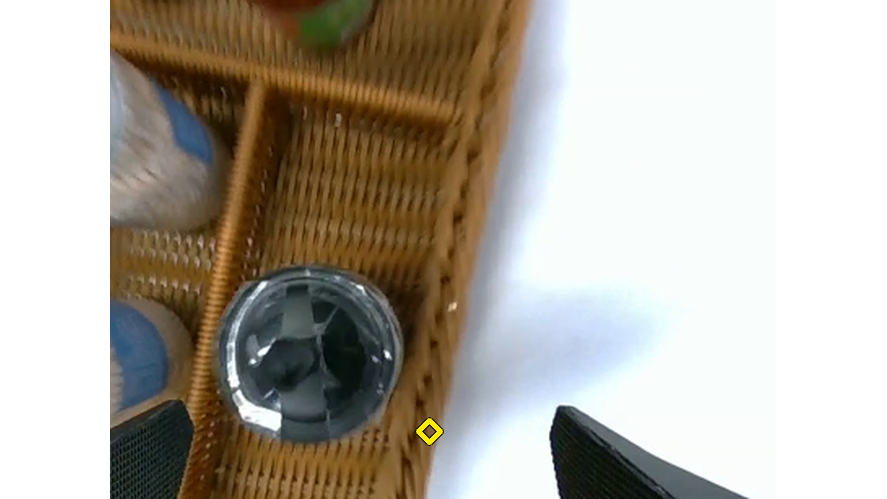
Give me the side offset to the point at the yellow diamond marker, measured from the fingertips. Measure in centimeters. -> My estimate is 2.1 cm to the right.
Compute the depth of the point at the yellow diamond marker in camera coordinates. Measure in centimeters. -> 26.7 cm or so.
